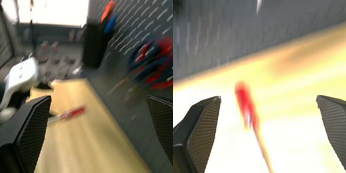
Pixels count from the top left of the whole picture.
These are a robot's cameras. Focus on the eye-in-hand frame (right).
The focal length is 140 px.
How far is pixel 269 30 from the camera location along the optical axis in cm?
27.4

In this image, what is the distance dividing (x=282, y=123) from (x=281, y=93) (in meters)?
0.051

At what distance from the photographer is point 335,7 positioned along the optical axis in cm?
24.4

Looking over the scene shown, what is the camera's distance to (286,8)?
240mm

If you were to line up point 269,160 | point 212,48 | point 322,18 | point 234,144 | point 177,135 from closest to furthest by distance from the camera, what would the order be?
1. point 177,135
2. point 269,160
3. point 234,144
4. point 322,18
5. point 212,48

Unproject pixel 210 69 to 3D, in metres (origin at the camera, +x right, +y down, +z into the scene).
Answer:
(-0.121, -0.041, 0.349)

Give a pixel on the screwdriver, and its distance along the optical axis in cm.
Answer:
(246,104), 25.4 cm

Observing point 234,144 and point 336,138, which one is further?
point 234,144

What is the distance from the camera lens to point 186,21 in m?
0.248

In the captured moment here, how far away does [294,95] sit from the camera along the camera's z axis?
0.756 ft

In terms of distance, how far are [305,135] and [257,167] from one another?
0.080m

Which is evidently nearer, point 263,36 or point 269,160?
point 269,160

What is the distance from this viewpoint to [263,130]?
0.219 meters

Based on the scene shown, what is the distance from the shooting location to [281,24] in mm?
266

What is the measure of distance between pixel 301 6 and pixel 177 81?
347 millimetres

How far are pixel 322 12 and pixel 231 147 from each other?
0.277 metres

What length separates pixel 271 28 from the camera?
0.271 meters

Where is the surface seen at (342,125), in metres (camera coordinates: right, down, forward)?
(0.044, 0.021, 0.075)
